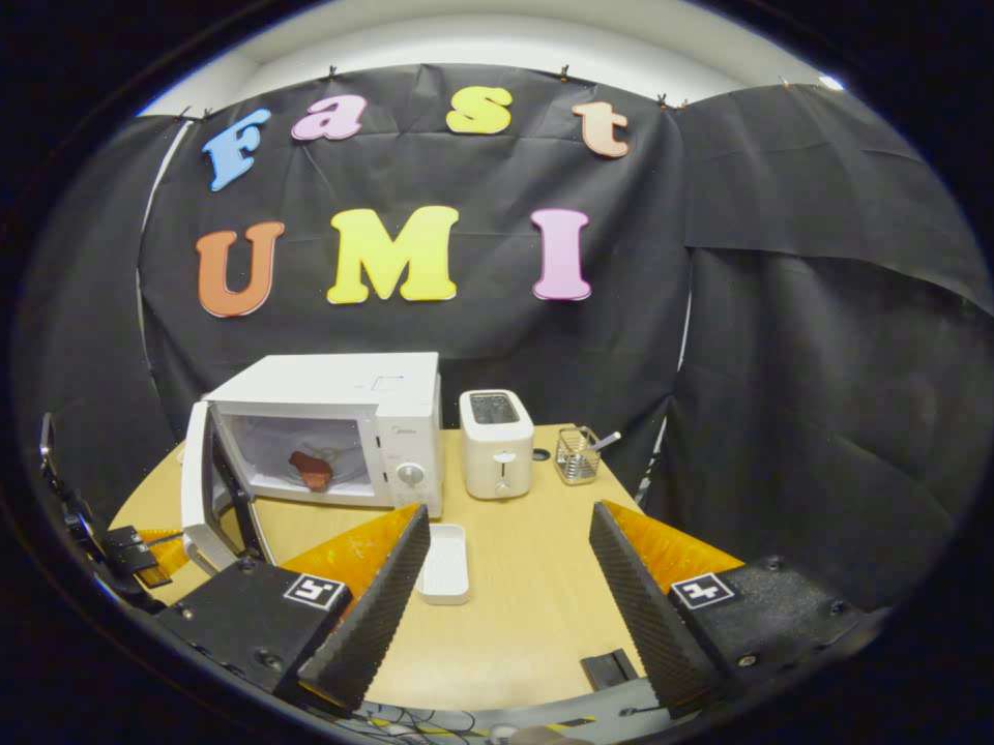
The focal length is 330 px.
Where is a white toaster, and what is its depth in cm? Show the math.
Pixel: (492, 415)
Edges: (462, 445), (532, 441)
Size in the image = √((532 − 462)² + (445 − 441)²) = 70 px
True size ≈ 12.2 cm
Depth = focal length × true size ÷ size in the image = 330 × 12.2 ÷ 70 = 57.5 cm
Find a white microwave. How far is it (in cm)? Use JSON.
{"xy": [285, 436], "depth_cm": 57.8}
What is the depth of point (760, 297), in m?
0.629
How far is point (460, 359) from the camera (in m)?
0.925
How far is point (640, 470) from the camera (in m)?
1.178
